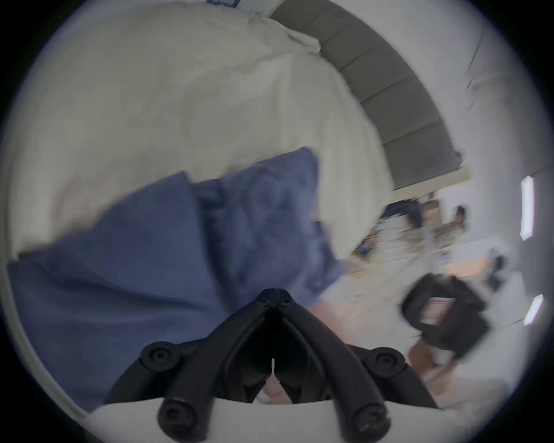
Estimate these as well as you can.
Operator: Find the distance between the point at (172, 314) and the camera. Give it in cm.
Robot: 10.9
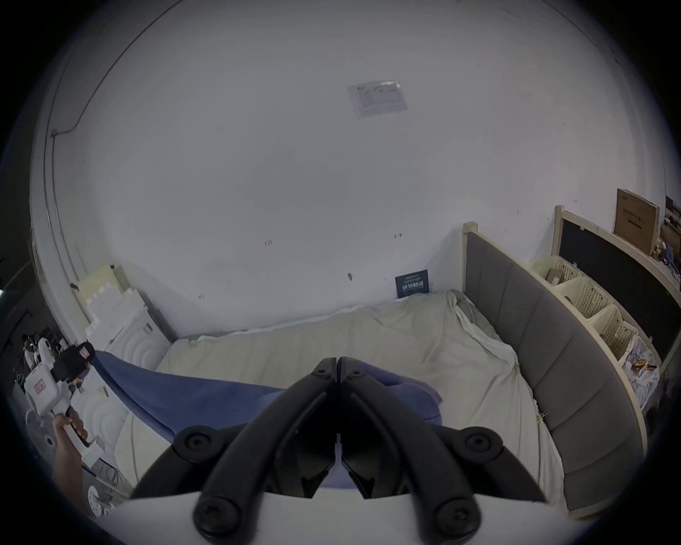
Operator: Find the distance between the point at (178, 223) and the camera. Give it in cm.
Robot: 89.1
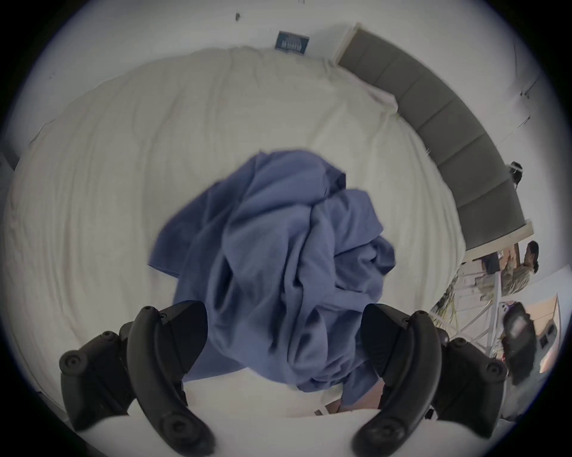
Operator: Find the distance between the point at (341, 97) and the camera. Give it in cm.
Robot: 39.7
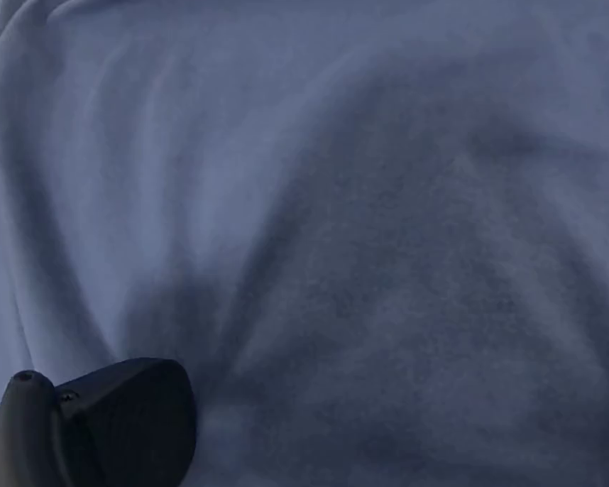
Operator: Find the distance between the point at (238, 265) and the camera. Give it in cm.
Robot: 10.6
